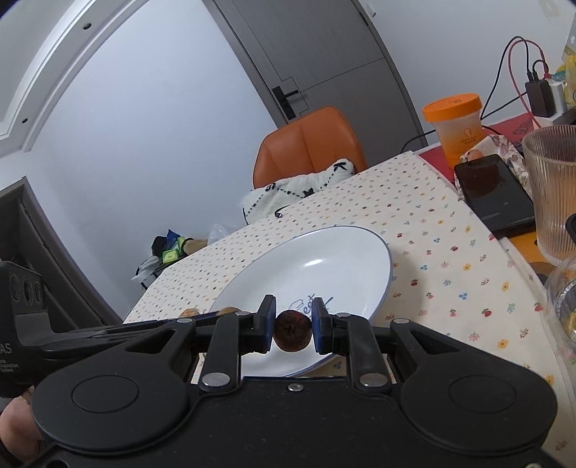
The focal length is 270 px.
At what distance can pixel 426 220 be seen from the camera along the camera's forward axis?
11.55 inches

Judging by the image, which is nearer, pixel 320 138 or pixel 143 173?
pixel 320 138

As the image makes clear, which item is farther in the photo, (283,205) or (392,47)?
(392,47)

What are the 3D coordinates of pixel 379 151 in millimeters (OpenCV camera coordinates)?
(549, -566, 1654)

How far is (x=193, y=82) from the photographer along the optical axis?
1.492m

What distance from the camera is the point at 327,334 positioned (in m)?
0.096

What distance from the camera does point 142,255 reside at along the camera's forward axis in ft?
7.019

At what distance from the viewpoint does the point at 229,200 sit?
187.3cm

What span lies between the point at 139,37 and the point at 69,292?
2601mm

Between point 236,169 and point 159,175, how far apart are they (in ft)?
2.047

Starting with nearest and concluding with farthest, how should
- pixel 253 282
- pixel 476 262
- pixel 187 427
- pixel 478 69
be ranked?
pixel 187 427 < pixel 476 262 < pixel 253 282 < pixel 478 69

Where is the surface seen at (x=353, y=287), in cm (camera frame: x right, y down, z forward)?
(5.5, 4.8, 25.3)

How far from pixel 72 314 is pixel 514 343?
12.053ft

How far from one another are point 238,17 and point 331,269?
1789mm

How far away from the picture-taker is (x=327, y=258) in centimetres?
30.6

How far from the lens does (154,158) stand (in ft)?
5.732

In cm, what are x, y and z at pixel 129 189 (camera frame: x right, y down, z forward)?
(-135.2, -38.8, 186.3)

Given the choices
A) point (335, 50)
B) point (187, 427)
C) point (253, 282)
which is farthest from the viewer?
point (335, 50)

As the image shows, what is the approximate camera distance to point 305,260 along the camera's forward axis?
322mm

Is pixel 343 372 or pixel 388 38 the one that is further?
pixel 388 38

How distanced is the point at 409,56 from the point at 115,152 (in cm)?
215.2

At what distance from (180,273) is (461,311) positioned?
0.578m

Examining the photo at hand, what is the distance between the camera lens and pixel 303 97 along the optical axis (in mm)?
1520
